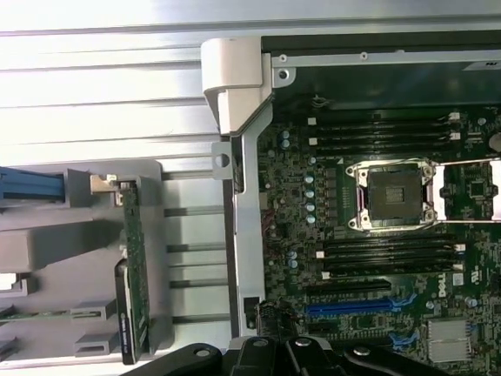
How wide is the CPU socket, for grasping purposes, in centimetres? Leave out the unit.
7.9
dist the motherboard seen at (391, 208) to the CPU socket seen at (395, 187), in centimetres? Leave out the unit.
2.2
